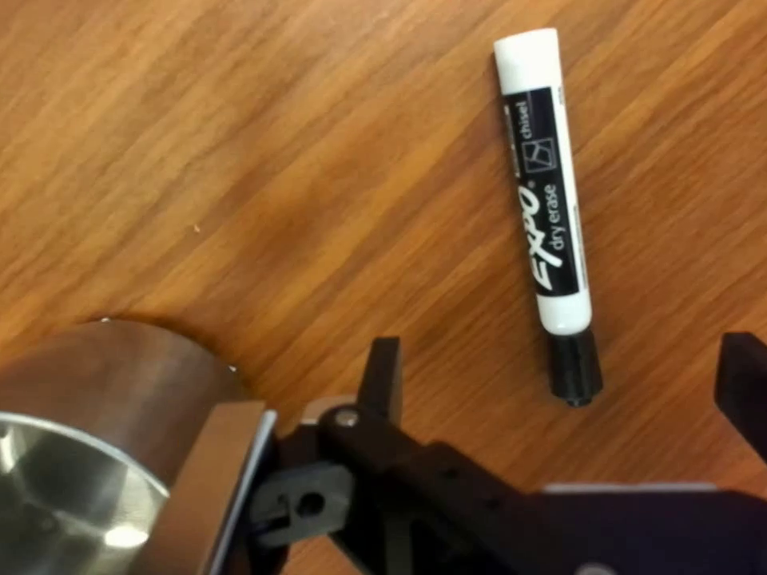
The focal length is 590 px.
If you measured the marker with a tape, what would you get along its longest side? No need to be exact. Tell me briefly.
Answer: I'd put the marker at 12 centimeters.
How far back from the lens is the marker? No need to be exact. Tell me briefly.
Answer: Roughly 19 centimeters.
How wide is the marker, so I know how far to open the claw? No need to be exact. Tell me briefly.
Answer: Close to 2 centimeters.
